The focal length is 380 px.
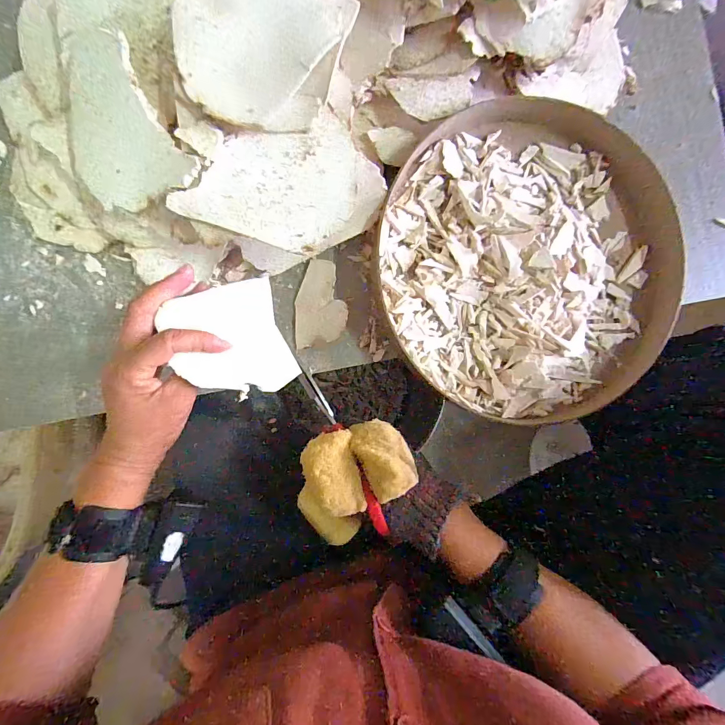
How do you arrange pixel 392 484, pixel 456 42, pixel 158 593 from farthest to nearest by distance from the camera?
pixel 456 42 > pixel 158 593 > pixel 392 484

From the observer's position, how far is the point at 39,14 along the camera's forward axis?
31.0 centimetres

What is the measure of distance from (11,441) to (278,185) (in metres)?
0.740

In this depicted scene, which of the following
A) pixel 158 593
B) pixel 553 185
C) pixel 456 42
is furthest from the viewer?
pixel 553 185

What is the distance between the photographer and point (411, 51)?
1.131 ft

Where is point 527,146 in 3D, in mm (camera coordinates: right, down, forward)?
(169, -221, 386)

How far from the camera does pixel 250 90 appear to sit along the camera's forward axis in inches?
11.02

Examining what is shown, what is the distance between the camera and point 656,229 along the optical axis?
1.262 feet

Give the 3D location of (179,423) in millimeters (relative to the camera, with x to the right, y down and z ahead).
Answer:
(-142, 47, 291)

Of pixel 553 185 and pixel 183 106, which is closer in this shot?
pixel 183 106

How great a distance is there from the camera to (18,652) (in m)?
0.238

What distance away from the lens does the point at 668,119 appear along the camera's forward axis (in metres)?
0.415

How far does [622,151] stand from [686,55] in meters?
0.161

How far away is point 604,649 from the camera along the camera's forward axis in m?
0.251

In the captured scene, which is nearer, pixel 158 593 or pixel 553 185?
pixel 158 593

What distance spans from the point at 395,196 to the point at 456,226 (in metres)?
0.067

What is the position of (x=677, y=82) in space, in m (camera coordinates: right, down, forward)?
(0.347, -0.309, 0.416)

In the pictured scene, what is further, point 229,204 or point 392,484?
point 229,204

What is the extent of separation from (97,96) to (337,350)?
27.9cm

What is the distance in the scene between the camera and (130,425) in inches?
10.78

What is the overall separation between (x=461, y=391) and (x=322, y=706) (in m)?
0.263

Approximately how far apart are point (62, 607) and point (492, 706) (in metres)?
0.279

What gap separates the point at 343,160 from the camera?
0.294 m
